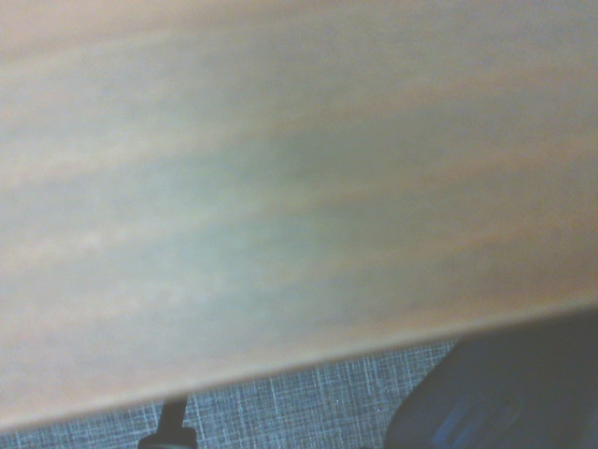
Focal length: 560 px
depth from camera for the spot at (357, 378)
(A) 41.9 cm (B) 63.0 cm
B
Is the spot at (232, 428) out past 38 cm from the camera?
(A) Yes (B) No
A
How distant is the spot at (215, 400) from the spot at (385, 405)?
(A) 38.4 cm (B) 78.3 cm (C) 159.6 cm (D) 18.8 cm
D
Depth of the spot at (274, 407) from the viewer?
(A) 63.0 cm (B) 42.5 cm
A
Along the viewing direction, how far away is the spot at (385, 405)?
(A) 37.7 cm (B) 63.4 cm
B
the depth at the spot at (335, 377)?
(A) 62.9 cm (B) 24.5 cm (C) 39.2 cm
A
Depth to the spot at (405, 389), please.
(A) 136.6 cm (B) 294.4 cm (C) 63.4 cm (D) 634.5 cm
C
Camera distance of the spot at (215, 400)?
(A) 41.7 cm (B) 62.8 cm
B
